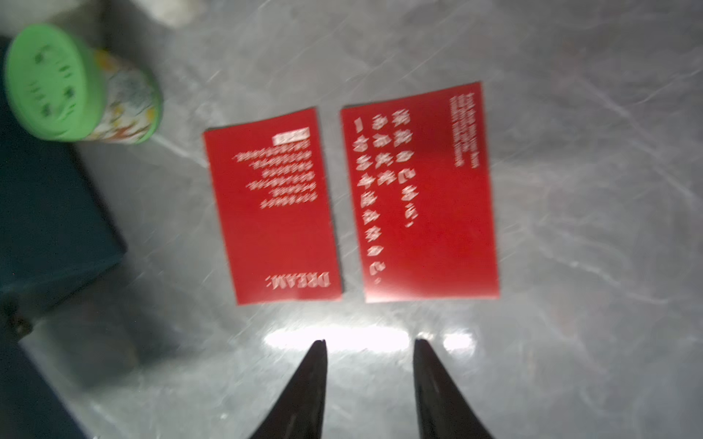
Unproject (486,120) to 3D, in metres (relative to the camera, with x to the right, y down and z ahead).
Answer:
(0.089, -0.061, 0.168)

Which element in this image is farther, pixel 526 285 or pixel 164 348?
pixel 164 348

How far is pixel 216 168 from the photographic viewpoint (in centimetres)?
21.0

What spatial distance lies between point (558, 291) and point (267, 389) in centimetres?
25.4

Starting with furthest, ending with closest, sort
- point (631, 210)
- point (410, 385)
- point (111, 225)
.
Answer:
1. point (111, 225)
2. point (410, 385)
3. point (631, 210)

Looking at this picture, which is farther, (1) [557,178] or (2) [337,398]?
(2) [337,398]

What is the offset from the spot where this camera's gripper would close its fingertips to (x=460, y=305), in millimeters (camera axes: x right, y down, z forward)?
(78, 13, 91)

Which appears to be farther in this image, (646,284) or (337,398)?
(337,398)

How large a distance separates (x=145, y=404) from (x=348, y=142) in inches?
13.00

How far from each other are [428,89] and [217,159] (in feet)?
0.580

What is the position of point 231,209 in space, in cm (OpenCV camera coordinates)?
(-10.8, -0.6, 21.2)

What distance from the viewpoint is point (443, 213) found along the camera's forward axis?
18.0 cm

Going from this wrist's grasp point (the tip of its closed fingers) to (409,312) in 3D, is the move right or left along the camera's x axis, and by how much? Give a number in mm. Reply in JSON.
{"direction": "right", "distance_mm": 42}

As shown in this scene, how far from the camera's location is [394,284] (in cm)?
19.3

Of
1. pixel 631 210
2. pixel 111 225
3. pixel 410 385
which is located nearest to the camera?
pixel 631 210

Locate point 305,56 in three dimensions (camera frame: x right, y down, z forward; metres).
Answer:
(-0.038, -0.112, 0.185)

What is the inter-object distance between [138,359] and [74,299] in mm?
92

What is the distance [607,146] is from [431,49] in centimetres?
12.8

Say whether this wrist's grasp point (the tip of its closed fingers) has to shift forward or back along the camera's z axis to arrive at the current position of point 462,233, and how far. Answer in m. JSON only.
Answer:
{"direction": "forward", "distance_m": 0.083}

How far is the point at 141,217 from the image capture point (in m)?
0.232

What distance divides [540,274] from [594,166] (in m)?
0.075

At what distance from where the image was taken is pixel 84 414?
280 mm

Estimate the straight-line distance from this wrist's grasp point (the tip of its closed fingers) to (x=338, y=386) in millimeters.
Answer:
149

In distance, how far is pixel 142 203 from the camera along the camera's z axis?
229 mm

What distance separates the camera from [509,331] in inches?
7.20

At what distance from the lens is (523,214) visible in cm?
17.1

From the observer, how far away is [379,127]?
181mm
